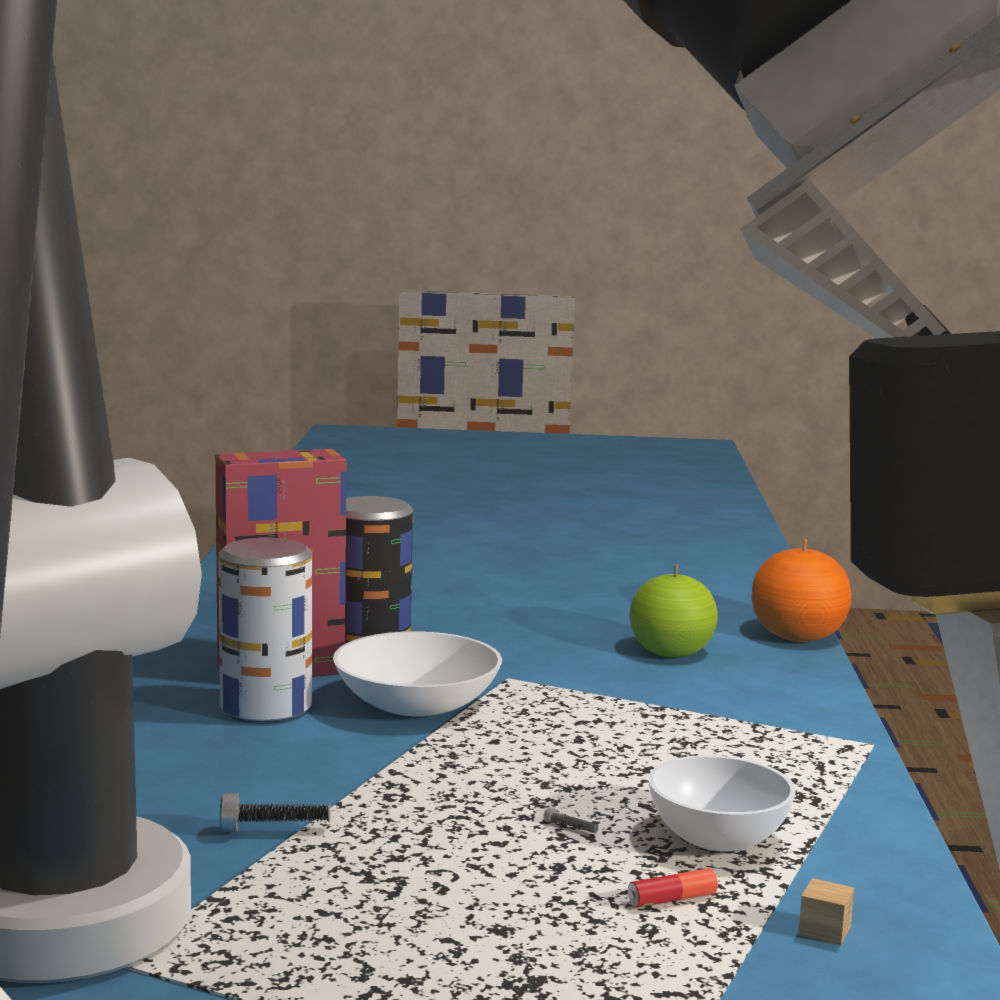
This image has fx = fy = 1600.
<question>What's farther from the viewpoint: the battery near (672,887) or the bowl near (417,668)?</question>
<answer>the bowl</answer>
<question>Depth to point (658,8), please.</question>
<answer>0.5 m</answer>
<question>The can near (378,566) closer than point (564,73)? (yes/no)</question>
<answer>yes</answer>
